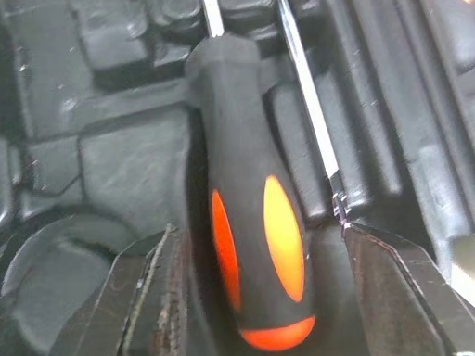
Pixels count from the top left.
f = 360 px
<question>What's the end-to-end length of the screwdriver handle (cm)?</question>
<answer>9.1 cm.</answer>
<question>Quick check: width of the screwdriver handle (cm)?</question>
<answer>2.5 cm.</answer>
